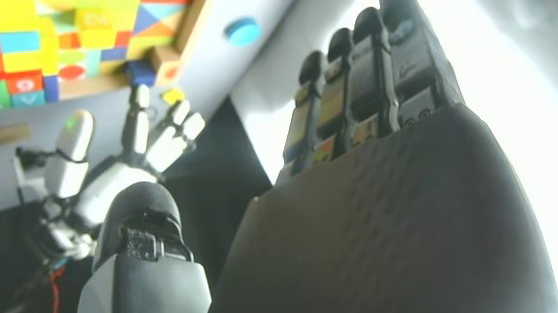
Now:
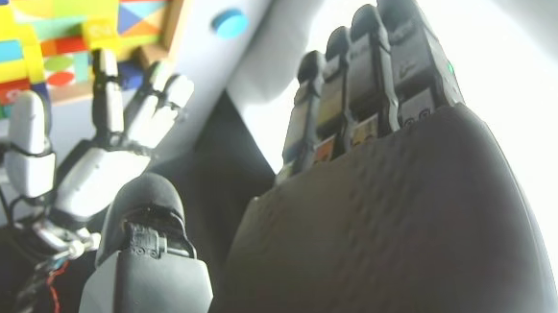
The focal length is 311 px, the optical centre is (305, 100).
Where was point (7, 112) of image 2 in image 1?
[15, 101]
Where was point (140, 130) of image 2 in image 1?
moved
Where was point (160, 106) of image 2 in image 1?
moved
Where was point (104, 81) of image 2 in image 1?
moved
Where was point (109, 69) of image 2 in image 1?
moved
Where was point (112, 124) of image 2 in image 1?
moved
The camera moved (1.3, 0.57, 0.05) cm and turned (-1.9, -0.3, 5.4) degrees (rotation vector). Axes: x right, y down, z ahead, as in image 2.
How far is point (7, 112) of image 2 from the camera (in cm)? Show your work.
In image 1: (15, 101)
Lens distortion: small
Without the rotation = (15, 101) rotated by (1.9, 0.3, -5.4) degrees = (19, 118)
Shift in x = 19 - 7 = 12 px
Pixels from centre = 19 - 305 = -286 px
Depth = (focal length * move right - pixels from centre * move ahead) / shift = (311 * 1.3 - (-286) * 0.05) / 12 = (404.3 - (-14.3)) / 12 = 418.6 / 12 = 34.9 cm
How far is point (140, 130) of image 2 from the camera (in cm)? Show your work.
In image 1: it moved, so can't triangulate
Estimated depth: about 30.0 cm
